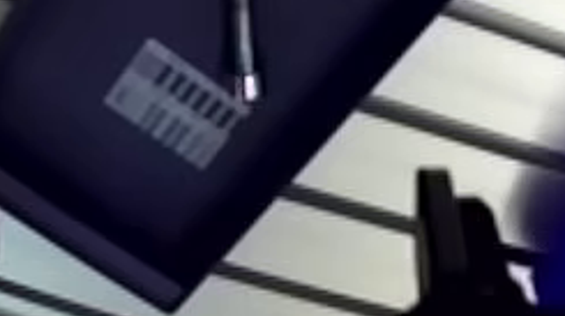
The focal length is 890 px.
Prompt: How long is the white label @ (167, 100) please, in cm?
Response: 5 cm

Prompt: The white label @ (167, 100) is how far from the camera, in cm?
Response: 35 cm

